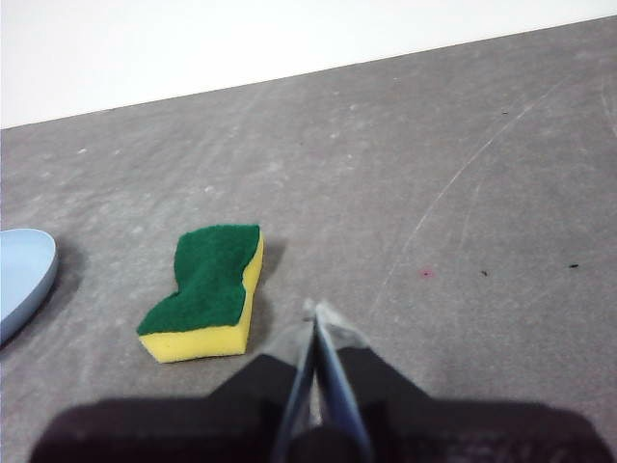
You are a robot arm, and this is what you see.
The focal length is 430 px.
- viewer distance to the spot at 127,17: 750 millimeters
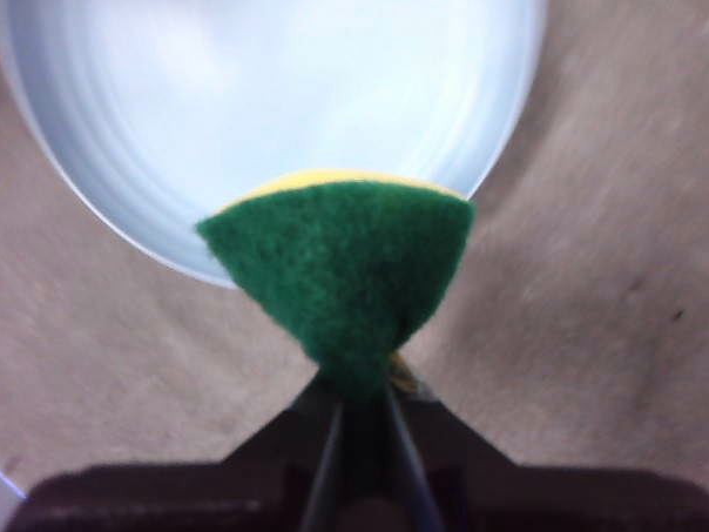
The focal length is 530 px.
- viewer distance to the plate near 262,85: 289 millimeters
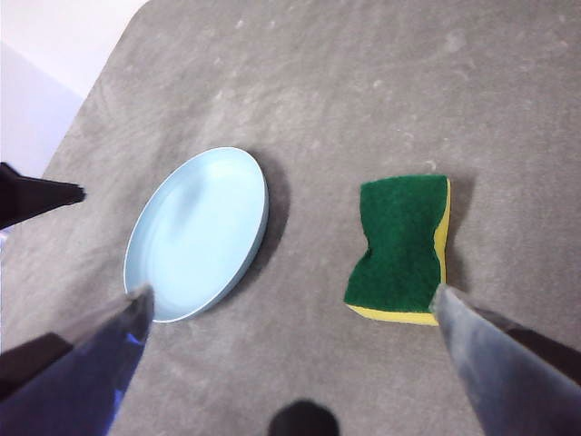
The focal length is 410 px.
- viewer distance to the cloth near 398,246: 279 millimeters
